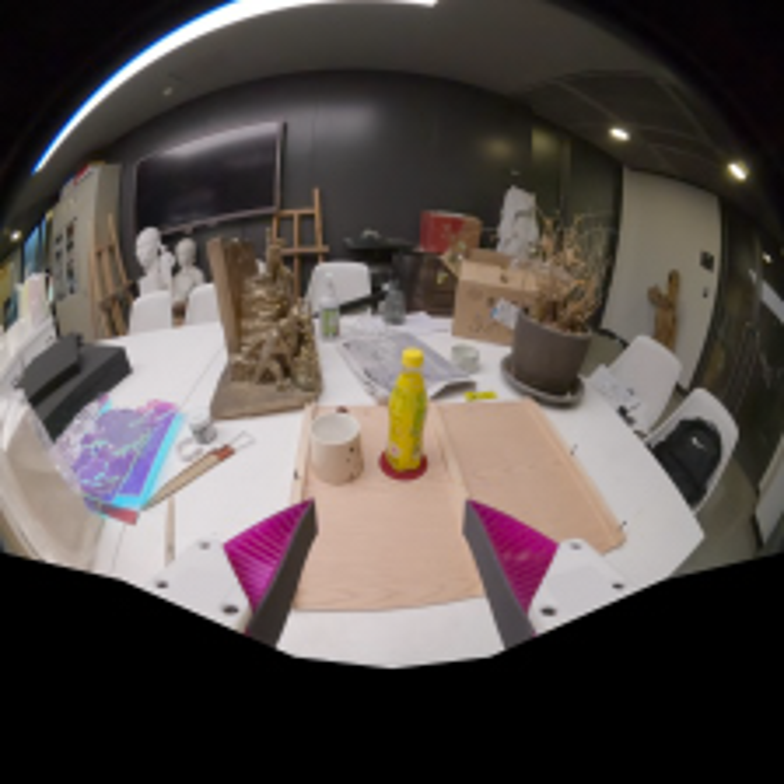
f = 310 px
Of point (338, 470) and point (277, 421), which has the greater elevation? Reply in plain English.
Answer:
It's point (338, 470).
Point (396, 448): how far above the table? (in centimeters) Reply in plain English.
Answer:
It's 5.9 centimetres up.
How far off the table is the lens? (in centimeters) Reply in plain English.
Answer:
It's 42.7 centimetres up.
